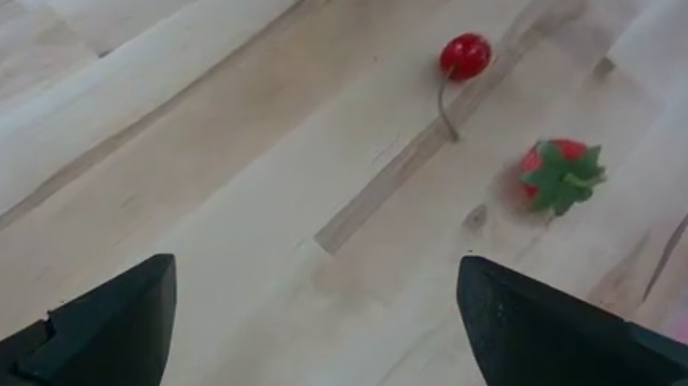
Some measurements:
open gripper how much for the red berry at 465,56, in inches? about 1 inch
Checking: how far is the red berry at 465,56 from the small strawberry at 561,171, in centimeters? about 7 centimeters
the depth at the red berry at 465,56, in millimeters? about 265 millimeters
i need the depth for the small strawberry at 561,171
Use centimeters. about 24 centimeters
